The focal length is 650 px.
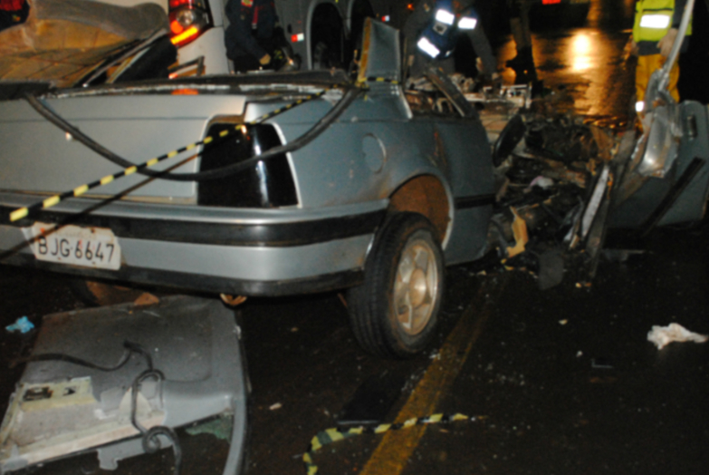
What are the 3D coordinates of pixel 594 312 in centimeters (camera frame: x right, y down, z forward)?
(147, 46, 404)

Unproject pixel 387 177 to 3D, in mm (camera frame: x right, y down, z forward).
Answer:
(150, -278, 3041)

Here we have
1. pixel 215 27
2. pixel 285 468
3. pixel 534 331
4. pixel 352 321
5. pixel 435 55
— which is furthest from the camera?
pixel 435 55

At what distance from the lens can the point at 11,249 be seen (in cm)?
300

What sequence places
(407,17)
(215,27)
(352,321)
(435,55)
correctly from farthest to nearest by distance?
(407,17), (435,55), (215,27), (352,321)

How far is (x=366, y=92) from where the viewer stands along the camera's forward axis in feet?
10.1

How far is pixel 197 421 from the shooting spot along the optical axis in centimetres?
273

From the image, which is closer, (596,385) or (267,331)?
(596,385)

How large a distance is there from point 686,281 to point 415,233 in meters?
2.26

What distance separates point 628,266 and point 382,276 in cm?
254

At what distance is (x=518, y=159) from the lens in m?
5.45

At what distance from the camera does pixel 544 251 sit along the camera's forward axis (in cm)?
462

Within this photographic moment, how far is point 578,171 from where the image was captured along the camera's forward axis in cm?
521

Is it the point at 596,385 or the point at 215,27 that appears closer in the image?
the point at 596,385

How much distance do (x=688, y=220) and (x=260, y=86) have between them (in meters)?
3.59

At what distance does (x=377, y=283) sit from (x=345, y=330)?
921mm

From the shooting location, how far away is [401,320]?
3328mm

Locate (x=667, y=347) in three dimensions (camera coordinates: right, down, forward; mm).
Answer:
(1695, 598, 3572)

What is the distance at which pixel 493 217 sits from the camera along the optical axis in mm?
4747

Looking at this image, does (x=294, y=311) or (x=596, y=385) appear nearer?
(x=596, y=385)

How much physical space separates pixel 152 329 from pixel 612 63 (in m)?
12.2

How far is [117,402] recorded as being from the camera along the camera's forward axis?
104 inches

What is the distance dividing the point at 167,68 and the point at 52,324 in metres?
1.83
